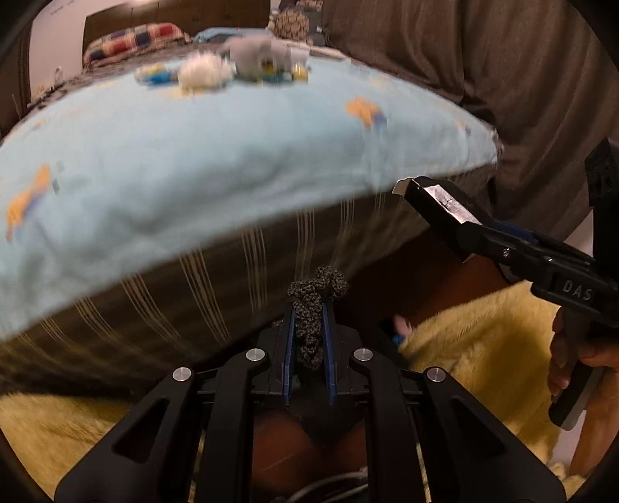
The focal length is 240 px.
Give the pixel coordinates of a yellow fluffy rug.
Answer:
(475, 348)

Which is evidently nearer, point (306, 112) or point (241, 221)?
point (241, 221)

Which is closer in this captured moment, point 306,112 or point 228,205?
point 228,205

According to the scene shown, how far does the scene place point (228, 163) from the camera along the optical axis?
4.99 inches

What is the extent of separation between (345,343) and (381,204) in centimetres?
15.5

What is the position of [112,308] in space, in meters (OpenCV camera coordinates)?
(-0.117, 0.035, 0.102)

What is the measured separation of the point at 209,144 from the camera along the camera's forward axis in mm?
124

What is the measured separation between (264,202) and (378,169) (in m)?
0.107

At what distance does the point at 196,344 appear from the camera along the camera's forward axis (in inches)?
7.54

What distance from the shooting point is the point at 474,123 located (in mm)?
414

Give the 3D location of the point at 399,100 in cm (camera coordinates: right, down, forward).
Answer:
(12.1, -20.1, 26.1)

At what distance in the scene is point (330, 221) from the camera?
0.181 metres

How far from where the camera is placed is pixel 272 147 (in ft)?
0.461

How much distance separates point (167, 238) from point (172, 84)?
233 mm

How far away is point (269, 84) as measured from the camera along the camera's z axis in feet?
0.692

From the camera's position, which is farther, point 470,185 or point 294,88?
point 470,185

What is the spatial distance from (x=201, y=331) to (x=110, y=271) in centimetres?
10.1

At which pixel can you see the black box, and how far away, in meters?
(435, 199), 0.149 meters

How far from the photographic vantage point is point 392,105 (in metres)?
0.233
